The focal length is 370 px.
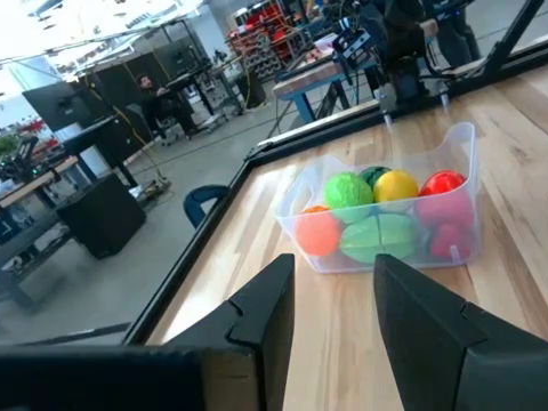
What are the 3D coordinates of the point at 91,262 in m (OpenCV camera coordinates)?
(-1.588, 0.497, 3.388)

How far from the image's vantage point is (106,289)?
275.7 cm

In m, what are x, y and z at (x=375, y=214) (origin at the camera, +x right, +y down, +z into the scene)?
(0.088, 0.007, 0.315)

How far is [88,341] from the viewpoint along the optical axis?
224.5cm

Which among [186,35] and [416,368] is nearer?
[416,368]

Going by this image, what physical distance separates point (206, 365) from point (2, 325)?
3.767 meters

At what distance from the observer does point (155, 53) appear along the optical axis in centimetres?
507.6

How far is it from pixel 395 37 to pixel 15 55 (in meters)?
5.341

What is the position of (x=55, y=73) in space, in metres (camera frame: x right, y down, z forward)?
(-2.634, -1.601, 4.721)

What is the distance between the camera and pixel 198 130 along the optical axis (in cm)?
553.4

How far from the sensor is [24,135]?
345.8cm

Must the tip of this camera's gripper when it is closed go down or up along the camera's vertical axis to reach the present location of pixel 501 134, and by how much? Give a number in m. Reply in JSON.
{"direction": "up", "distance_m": 0.116}

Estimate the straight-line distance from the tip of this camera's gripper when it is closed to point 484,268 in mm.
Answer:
247

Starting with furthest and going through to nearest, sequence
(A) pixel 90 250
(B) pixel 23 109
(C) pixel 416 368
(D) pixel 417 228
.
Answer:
(B) pixel 23 109 > (A) pixel 90 250 > (D) pixel 417 228 > (C) pixel 416 368

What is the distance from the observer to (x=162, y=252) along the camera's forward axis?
9.401ft

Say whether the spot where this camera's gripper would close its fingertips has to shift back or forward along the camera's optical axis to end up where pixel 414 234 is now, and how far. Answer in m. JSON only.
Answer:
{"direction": "forward", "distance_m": 0.204}

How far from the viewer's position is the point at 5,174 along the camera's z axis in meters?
3.284

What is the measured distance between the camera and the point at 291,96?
169.1 cm

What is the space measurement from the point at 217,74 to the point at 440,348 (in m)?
5.615

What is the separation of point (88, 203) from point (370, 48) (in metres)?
2.992

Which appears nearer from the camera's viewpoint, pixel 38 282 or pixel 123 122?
pixel 38 282

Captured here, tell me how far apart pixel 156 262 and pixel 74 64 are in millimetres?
3466

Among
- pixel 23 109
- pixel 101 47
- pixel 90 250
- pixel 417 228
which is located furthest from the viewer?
pixel 101 47

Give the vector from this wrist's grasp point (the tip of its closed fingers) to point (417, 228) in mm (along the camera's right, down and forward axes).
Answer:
(103, 0, 200)

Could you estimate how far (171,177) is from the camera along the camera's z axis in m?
4.436

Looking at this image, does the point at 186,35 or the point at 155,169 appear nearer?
the point at 155,169

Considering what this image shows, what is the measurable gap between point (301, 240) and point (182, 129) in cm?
541.5
